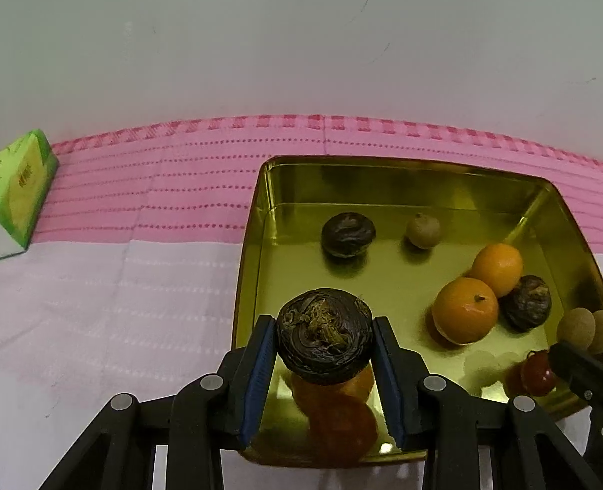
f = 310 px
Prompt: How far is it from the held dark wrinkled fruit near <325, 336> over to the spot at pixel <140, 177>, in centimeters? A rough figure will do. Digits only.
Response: 24

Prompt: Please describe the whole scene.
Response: A shiny gold-coloured tray sits on a pink and white cloth, with orange fruits, dark wrinkled items, brownish round items and a shiny reddish one inside it. A black gripper holds another dark wrinkled item over the tray. Part of a green and white box shows at the left edge, and a plain pale surface is behind the cloth.

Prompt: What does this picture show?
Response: A black gripper holds a dark, wrinkled, round item above a shiny gold-coloured tray with several fruits and other round items in it.

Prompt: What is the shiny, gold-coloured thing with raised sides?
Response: A tray

